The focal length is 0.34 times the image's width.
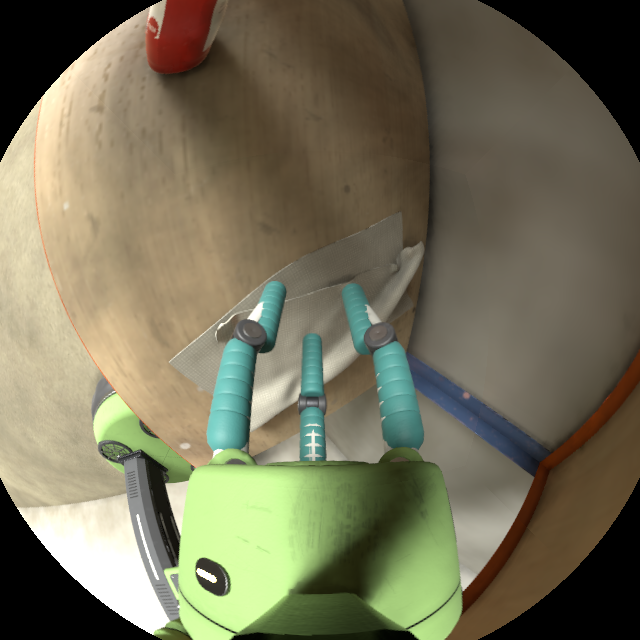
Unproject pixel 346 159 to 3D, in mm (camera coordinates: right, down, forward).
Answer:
(26, -155, 167)

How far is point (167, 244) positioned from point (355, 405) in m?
0.74

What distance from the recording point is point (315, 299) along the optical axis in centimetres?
21.9

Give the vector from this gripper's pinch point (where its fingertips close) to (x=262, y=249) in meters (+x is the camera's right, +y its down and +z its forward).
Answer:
(-0.044, -0.058, 0.037)

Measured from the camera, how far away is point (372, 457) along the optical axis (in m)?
0.76

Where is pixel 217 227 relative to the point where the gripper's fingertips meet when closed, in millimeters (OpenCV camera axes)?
(-72, -69, 7)

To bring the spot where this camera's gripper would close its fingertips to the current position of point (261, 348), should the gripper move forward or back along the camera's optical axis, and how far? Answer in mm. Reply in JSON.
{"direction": "back", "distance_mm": 37}

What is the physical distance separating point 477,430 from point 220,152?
0.51 meters

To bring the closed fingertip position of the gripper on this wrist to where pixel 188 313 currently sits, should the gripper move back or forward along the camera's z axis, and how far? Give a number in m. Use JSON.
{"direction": "forward", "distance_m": 0.021}

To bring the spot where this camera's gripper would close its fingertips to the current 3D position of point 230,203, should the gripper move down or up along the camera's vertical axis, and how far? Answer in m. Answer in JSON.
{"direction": "up", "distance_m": 0.087}

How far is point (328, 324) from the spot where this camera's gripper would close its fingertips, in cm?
11.5

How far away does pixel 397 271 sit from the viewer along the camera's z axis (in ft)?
0.90

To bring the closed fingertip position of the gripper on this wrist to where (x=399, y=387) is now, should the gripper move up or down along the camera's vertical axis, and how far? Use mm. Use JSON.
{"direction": "down", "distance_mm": 23}

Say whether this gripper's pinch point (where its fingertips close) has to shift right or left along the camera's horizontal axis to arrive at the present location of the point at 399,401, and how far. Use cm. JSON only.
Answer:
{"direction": "right", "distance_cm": 3.0}

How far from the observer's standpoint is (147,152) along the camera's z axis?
7.9 centimetres

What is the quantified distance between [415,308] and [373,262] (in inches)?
6.64

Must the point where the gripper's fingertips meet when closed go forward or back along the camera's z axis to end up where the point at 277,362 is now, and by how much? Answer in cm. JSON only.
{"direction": "forward", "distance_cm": 9.7}

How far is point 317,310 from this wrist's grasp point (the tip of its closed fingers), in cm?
9.9

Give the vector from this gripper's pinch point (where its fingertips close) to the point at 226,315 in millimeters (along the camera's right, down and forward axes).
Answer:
(-76, -4, 41)

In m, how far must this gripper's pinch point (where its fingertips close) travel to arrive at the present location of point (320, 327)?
0.11
